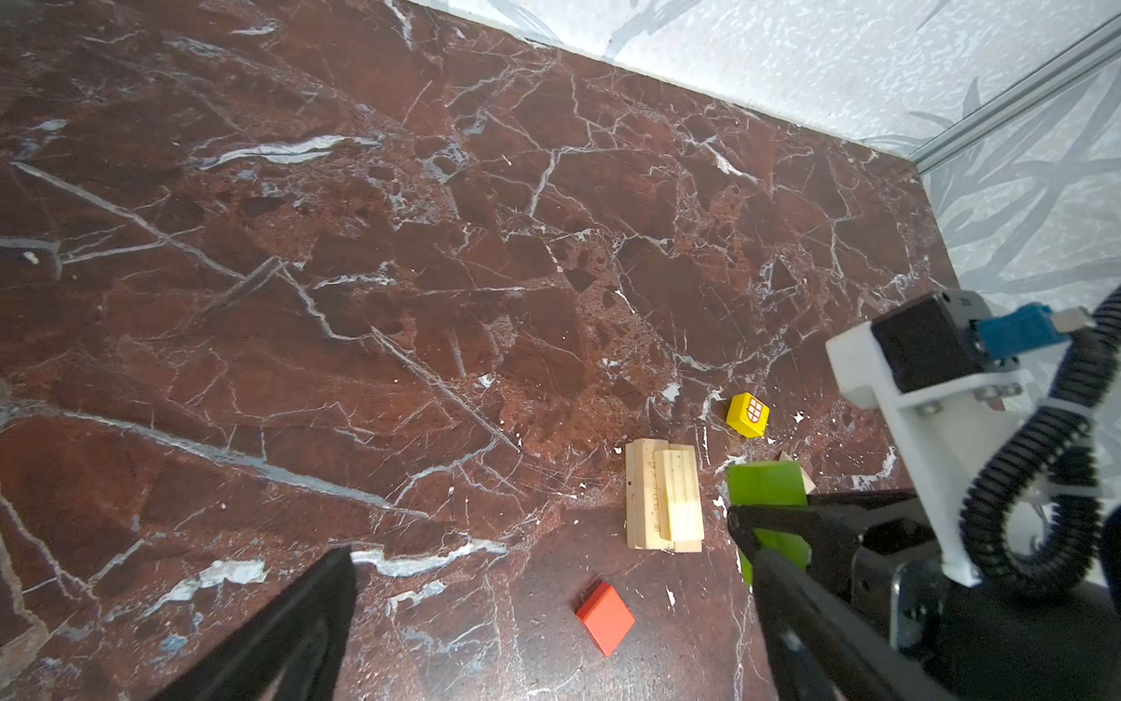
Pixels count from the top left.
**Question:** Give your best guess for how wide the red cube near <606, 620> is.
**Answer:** approximately 3.5 centimetres

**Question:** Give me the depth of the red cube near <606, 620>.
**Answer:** approximately 27.8 centimetres

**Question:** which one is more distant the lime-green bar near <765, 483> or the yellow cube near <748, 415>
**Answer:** the yellow cube

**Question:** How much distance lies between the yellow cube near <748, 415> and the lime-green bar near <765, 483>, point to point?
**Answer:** approximately 15.6 centimetres

